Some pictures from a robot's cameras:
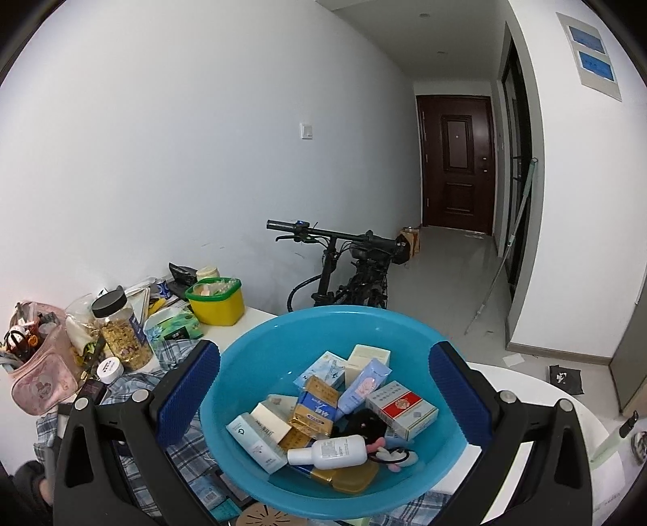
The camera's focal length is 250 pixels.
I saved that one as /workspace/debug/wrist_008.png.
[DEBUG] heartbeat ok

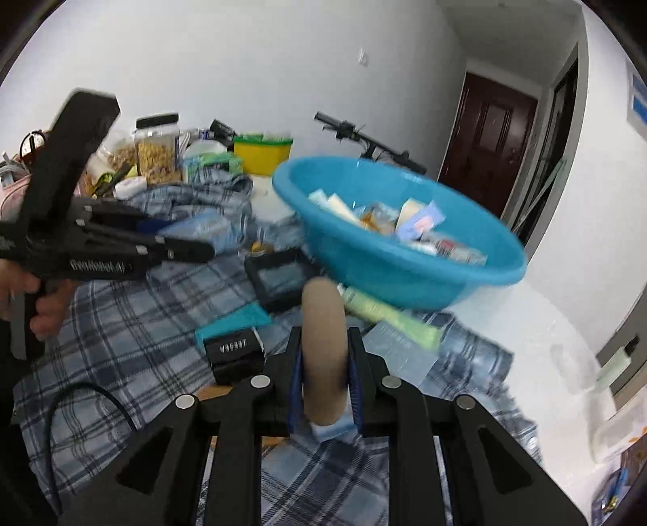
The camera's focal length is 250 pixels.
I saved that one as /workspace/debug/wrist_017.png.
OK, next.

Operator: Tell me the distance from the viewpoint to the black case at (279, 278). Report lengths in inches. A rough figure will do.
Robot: 11
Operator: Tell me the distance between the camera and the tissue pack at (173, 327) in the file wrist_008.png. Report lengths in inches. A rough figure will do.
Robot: 19
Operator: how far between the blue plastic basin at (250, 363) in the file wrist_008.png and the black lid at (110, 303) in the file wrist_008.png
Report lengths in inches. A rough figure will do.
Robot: 13
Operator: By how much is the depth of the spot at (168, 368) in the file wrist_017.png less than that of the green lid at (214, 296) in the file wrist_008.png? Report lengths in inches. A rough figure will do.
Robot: 14
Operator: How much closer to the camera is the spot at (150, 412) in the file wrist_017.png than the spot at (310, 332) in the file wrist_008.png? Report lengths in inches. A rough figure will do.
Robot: 12
